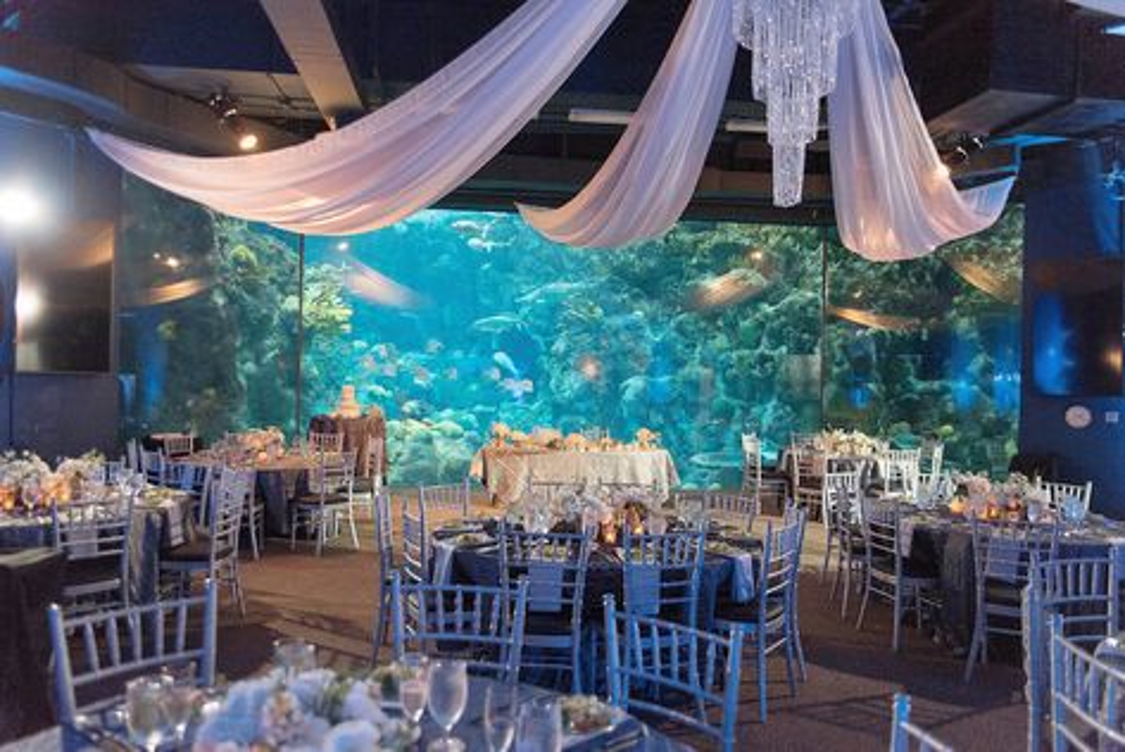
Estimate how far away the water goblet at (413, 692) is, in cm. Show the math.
Edge pixels: (414, 653), (413, 722)
True size ≈ 13.8 cm
Apparent size = √((414 - 413)² + (722 - 653)²) = 69 px
Focal length ≈ 980 px
Depth = focal length × true size / apparent size = 980 × 13.8 / 69 = 196.0 cm
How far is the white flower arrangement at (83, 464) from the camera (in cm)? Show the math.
Edge pixels: (56, 463), (106, 465)
True size ≈ 30.6 cm
Apparent size = √((106 - 56)² + (465 - 463)²) = 50 px
Depth = focal length × true size / apparent size = 980 × 30.6 / 50 = 599.8 cm
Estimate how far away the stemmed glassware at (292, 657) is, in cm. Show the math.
Edge pixels: (273, 657), (317, 657)
True size ≈ 9.7 cm
Apparent size = 317 - 273 = 44 px
Depth = focal length × true size / apparent size = 980 × 9.7 / 44 = 216.0 cm
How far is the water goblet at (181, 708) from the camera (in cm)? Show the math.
Edge pixels: (177, 665), (182, 743)
True size ≈ 14.4 cm
Apparent size = √((182 - 177)² + (743 - 665)²) = 78 px
Depth = focal length × true size / apparent size = 980 × 14.4 / 78 = 180.9 cm
